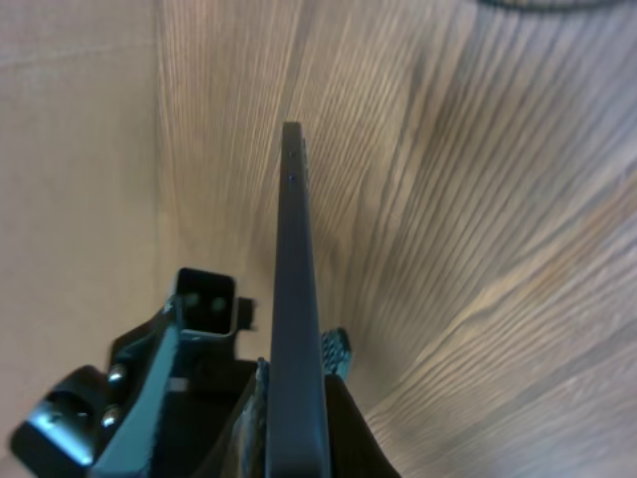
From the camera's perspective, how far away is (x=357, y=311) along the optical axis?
0.41 meters

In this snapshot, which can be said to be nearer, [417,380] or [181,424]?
[181,424]

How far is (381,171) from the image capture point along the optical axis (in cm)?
32.0

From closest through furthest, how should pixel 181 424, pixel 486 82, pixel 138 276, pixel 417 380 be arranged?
pixel 181 424, pixel 486 82, pixel 417 380, pixel 138 276

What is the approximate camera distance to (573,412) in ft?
1.03

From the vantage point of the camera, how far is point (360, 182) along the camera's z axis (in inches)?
13.26

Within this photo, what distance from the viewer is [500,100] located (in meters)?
0.24

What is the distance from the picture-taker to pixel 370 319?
407mm

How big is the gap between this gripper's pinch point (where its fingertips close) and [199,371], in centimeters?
16.6

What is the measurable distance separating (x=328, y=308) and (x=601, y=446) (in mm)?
246

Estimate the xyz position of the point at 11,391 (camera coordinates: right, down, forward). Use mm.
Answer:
(-422, 209, 580)

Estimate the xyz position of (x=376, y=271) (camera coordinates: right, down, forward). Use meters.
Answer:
(0.050, 0.028, 0.373)

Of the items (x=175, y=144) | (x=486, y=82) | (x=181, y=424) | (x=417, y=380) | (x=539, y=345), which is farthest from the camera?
(x=175, y=144)

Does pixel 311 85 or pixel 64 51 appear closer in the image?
pixel 311 85

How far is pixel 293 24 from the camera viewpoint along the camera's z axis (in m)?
0.31

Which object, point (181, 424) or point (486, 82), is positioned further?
point (486, 82)

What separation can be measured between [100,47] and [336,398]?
1.334 feet

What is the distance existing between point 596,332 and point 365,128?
20.3 centimetres

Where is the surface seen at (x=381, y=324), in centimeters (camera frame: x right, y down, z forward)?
(5.8, 7.9, 40.1)

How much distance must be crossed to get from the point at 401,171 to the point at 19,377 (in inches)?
23.05

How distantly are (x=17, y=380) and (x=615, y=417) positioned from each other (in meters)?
0.68

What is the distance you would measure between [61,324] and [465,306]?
524 mm

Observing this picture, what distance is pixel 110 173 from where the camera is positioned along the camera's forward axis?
475 millimetres

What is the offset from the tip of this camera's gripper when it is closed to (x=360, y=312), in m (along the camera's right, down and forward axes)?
(0.042, 0.035, 0.316)

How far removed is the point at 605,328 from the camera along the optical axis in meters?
0.27

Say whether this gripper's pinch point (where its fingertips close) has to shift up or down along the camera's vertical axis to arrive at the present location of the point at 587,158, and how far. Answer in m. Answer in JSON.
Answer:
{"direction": "up", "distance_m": 0.078}

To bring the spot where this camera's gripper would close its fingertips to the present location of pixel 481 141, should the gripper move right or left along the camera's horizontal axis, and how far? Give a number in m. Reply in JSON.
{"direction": "right", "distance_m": 0.101}
